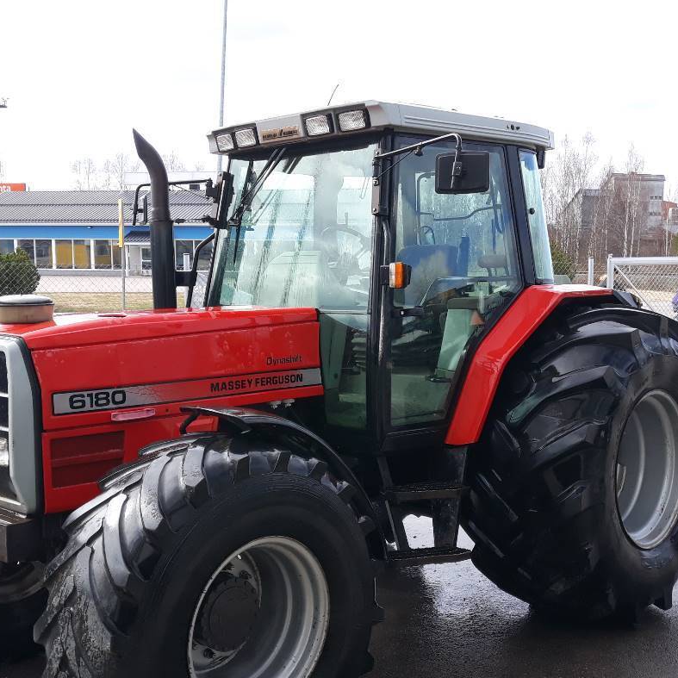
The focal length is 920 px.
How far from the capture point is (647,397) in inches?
177

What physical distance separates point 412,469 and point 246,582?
4.37 feet

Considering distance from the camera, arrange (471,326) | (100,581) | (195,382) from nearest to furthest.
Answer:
(100,581)
(195,382)
(471,326)

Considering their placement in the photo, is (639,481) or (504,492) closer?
(504,492)

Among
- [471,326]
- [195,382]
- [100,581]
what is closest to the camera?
[100,581]

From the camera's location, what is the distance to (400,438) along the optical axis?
13.4ft

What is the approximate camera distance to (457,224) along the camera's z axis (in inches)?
169

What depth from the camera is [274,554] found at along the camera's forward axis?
328 centimetres

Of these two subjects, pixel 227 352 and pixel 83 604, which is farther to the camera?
pixel 227 352

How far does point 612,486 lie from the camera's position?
4.15 metres

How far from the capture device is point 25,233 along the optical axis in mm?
44338

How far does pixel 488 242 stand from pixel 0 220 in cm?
4659

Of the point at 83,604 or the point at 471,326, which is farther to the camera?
the point at 471,326

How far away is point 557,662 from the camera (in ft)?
13.6

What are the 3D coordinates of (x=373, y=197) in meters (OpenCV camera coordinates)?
(0.15, -0.60, 3.95)

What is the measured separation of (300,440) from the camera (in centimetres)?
351

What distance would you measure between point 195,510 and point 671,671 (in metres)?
2.43

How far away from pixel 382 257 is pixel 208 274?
1.03 m

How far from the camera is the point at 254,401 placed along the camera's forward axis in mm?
3851

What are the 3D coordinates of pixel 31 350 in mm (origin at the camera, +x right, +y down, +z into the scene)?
(-1111, 40, 3290)

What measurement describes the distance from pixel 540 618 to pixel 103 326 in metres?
2.68

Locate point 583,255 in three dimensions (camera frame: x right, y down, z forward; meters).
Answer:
(10.09, -3.44, 38.47)

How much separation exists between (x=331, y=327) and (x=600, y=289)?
153 cm
